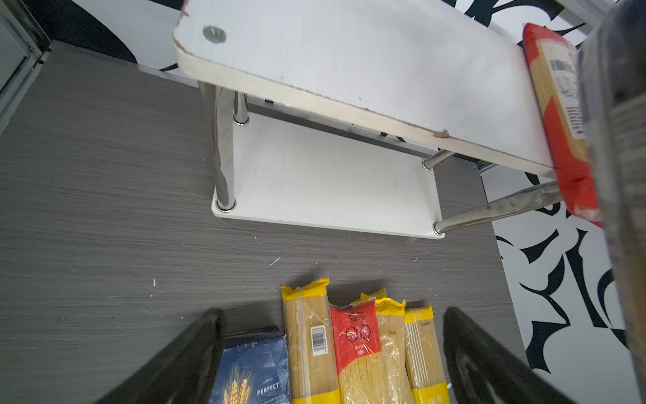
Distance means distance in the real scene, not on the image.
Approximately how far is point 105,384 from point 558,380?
95.3cm

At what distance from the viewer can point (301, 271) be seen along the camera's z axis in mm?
448

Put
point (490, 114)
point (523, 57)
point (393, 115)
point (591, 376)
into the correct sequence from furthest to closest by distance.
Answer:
1. point (591, 376)
2. point (523, 57)
3. point (490, 114)
4. point (393, 115)

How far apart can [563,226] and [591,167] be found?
1.976 ft

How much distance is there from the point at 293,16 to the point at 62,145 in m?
0.461

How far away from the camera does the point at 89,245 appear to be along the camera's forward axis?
339 mm

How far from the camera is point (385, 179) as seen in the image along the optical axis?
1.739 ft

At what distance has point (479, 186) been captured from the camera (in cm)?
78.3

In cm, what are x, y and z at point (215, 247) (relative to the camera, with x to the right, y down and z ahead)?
(-20.4, 8.9, 40.4)

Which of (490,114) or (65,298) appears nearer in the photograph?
(490,114)

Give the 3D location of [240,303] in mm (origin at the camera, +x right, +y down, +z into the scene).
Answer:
(-154, 176, 390)

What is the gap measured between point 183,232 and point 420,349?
50.1 cm

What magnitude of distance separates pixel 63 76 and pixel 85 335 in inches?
16.20

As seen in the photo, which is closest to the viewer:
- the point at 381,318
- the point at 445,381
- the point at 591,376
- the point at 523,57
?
the point at 523,57

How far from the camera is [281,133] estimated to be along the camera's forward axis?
46.0 centimetres

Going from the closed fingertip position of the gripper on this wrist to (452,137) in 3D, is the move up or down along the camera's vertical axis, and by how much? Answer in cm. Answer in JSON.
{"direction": "up", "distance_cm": 9.5}

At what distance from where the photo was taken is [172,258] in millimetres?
373

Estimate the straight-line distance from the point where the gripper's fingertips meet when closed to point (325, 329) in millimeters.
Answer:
327

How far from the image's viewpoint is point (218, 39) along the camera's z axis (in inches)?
5.12

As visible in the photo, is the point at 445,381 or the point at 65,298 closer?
the point at 65,298

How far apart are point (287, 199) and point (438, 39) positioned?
309mm

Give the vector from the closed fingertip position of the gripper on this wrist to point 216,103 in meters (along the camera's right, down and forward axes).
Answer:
(-0.081, -0.111, 0.066)

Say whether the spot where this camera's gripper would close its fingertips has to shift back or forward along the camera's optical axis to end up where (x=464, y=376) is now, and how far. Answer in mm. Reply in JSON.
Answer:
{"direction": "back", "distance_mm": 20}

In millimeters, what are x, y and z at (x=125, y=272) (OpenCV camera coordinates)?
(-313, 112, 345)

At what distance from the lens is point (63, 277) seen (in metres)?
0.317

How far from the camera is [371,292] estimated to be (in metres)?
0.491
